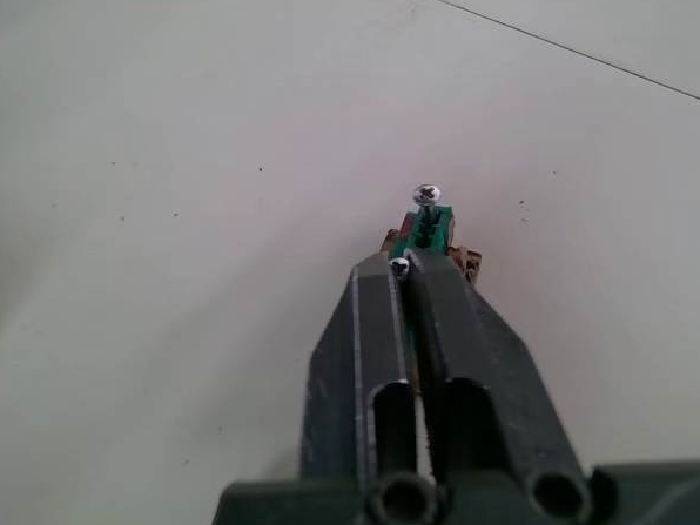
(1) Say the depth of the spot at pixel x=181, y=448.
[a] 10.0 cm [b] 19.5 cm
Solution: a
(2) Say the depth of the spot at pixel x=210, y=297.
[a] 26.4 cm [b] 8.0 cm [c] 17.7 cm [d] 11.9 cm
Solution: d
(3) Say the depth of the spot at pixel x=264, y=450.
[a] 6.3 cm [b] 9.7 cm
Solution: b
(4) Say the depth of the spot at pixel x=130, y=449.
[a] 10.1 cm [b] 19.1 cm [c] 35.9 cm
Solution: a
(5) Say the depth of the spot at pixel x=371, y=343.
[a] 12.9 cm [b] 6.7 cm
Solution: b
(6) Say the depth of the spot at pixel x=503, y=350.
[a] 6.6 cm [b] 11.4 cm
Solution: a
